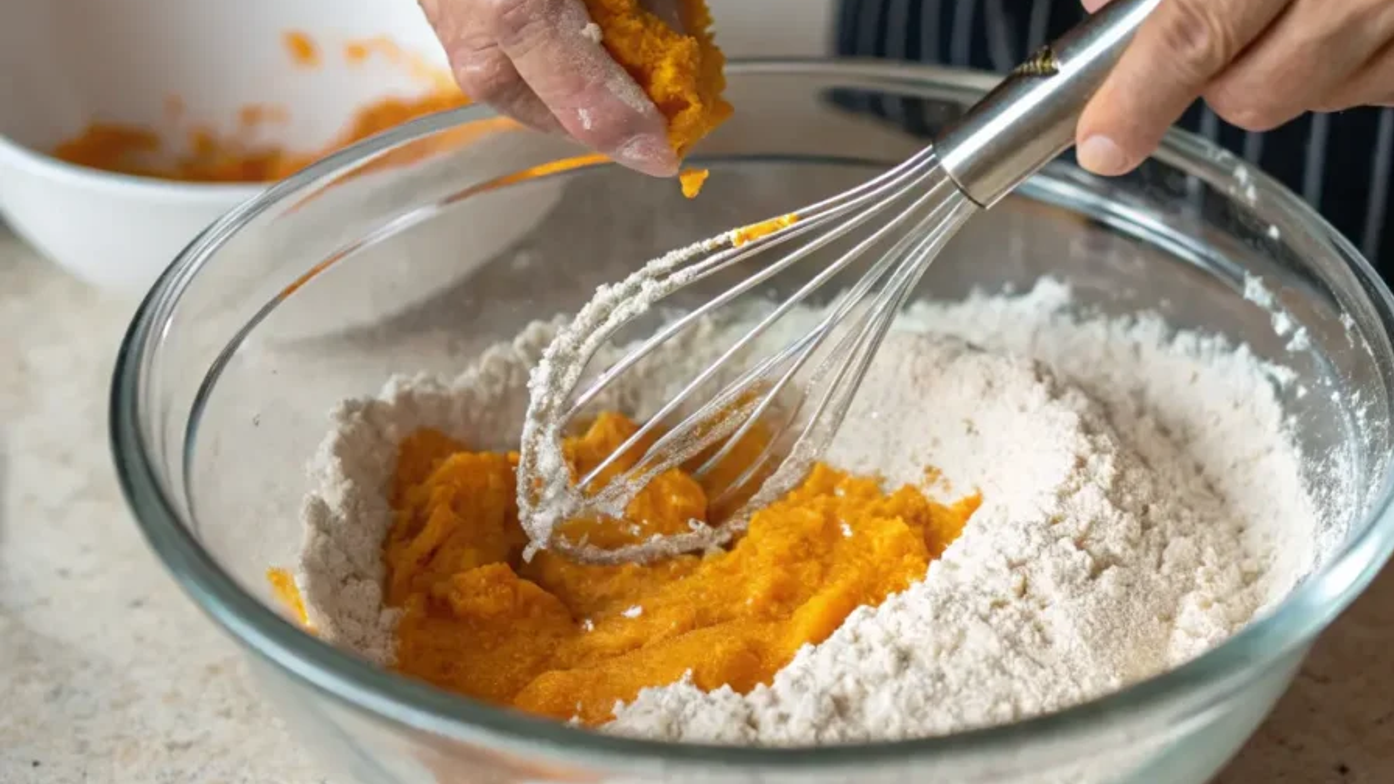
(1) How far away does the mound of flour at (x=1024, y=577) sit from the point where this was shot? Roughly is fine.
Solution: ~44 cm
(2) Depth reading at the clump of orange puree at (x=633, y=607)? Roughly is fine.
Solution: ~46 cm
(3) Looking at this photo, what's the depth of the spot at (x=1284, y=276)? Roughly is fine.
Solution: ~50 cm
(4) What's the straight distance from the clump of orange puree at (x=633, y=607) over to the mound of flour at (x=1024, y=577)? Roughly is fine.
Solution: ~8 cm
(5) Would you say the spot at (x=430, y=456) or the spot at (x=1226, y=56) is farther from the camera?
Solution: The spot at (x=430, y=456)
(6) How far into the scene is the spot at (x=962, y=693), counting from the camera? Roughly is fine.
Solution: ~41 cm
(7) If you stretched a string from the spot at (x=1284, y=276) straight to the spot at (x=1226, y=56), how long would it be? Roughly is fine.
Solution: ~11 cm
